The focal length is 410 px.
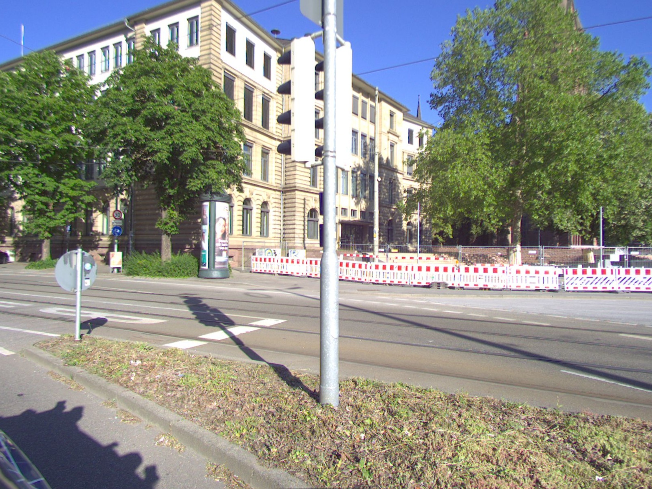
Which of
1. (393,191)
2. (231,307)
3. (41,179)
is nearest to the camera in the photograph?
(231,307)

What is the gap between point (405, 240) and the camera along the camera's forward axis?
5507 centimetres

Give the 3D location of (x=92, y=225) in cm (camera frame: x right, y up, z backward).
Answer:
(-2047, 160, -3553)

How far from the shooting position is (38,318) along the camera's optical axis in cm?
866

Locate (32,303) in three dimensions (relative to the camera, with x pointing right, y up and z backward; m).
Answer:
(-8.08, -1.58, -11.18)

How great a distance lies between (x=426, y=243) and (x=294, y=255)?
33967 millimetres

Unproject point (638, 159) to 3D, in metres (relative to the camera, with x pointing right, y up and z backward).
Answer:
(22.12, 5.82, -28.82)

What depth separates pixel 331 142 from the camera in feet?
11.1

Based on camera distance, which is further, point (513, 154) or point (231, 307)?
point (513, 154)

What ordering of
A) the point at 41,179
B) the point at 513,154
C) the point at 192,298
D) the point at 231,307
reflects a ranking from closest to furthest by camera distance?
the point at 231,307
the point at 192,298
the point at 41,179
the point at 513,154

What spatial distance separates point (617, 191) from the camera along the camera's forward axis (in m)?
27.9

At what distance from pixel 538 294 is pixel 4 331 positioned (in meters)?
17.2

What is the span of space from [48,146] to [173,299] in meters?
18.8

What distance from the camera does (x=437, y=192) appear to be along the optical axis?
3386 centimetres

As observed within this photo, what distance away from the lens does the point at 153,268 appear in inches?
881

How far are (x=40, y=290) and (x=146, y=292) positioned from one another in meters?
4.27

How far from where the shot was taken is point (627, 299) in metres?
15.5

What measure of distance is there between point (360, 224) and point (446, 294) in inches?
1117

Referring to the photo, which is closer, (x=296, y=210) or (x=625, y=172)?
(x=625, y=172)

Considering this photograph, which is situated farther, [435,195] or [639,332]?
[435,195]

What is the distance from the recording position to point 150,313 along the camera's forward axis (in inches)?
376

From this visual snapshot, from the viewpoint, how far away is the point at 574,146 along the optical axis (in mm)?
24678

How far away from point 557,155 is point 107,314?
25.9 meters
